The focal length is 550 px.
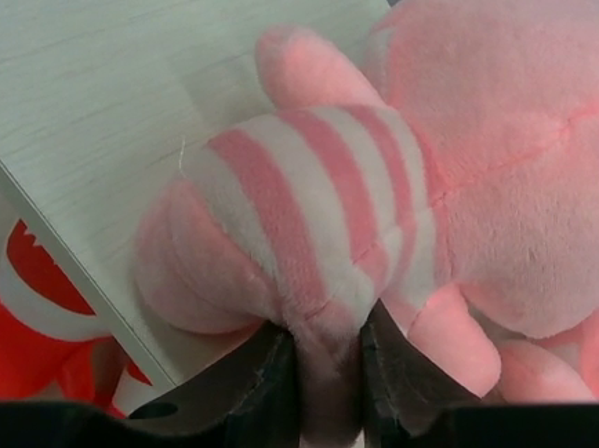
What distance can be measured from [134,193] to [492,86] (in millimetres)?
109

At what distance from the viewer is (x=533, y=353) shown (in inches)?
7.57

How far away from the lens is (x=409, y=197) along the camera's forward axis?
137 mm

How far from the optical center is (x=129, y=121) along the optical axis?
17.6 centimetres

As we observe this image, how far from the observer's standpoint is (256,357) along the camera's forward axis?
99 mm

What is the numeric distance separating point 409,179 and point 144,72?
0.099m

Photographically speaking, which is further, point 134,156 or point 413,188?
point 134,156

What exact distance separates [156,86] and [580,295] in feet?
0.484

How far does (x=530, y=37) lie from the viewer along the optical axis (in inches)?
5.69

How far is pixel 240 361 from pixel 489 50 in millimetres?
108

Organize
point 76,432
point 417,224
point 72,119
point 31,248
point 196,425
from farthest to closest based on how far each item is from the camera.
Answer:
point 31,248 > point 72,119 > point 417,224 > point 196,425 > point 76,432

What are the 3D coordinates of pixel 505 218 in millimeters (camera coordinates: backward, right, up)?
(-141, 55, 2)

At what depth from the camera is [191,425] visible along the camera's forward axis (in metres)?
0.068

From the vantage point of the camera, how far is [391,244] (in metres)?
0.130

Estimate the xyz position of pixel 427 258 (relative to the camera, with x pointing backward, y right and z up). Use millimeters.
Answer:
(-142, 34, -9)

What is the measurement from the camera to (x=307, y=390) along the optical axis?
12.0 cm

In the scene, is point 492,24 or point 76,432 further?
point 492,24
